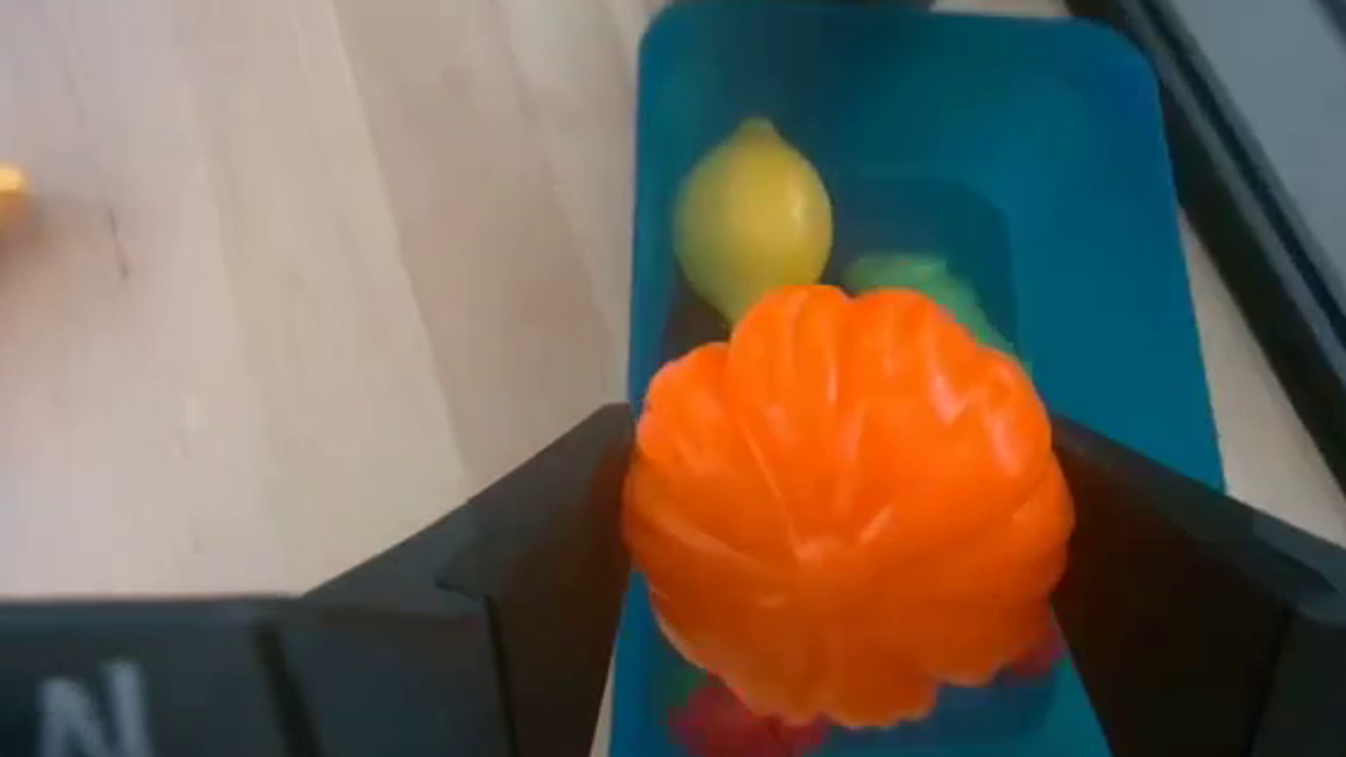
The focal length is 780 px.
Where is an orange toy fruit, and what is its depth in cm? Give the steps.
Position in the image: (849, 513)
Edges: (654, 604), (1039, 404)
Size in pixels = √((1039 - 654)² + (604 - 404)²) = 434 px
Physical size ≈ 4.6 cm
Depth = focal length · physical size / size in pixels = 780 · 4.6 / 434 = 8.3 cm
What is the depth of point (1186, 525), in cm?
7.0
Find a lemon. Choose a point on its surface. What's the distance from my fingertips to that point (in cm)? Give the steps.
Where the fingertips would meet: at (817, 459), depth ≈ 10.9 cm
Lemon: at (753, 209), depth ≈ 19.8 cm
Ahead = object depth - fingertip depth = 19.8 - 10.9 = 8.9 cm
Right of the fingertips ≈ -0.8 cm
Down from the fingertips ≈ -4.8 cm
Total distance = √(ahead² + right² + down²) = √(8.9² + (-0.8)² + (-4.8)²) = 10.1 cm
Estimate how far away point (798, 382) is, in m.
0.081
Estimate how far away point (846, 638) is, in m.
0.076
